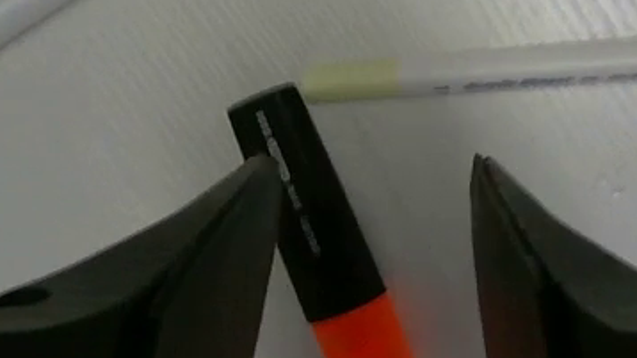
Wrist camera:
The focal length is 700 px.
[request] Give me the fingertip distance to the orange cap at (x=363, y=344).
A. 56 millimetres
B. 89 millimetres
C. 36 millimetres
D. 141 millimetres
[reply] B.
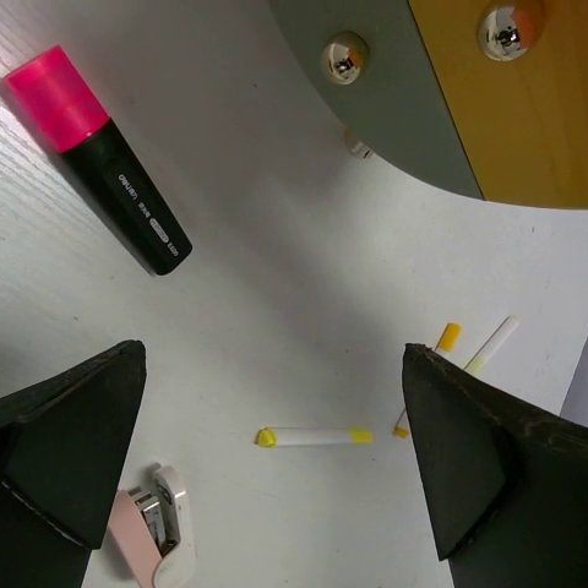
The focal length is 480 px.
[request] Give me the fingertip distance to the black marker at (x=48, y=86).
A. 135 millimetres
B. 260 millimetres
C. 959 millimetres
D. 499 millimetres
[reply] A.
